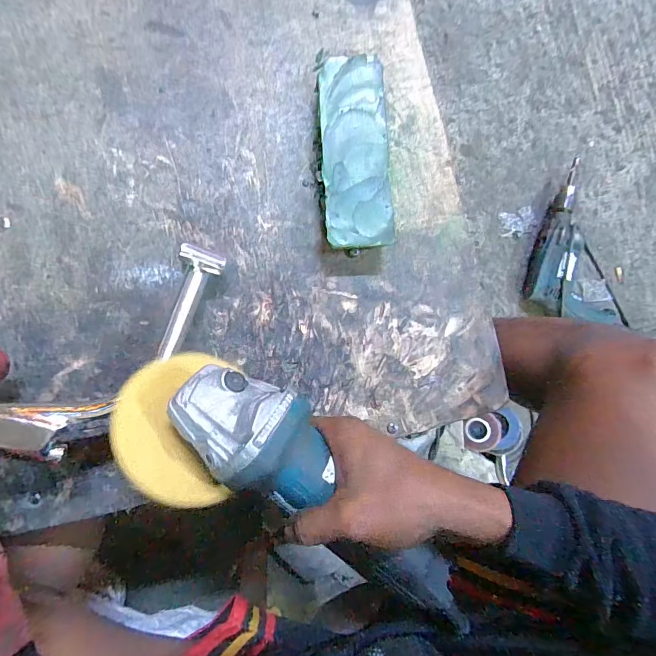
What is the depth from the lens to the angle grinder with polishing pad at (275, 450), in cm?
30.7
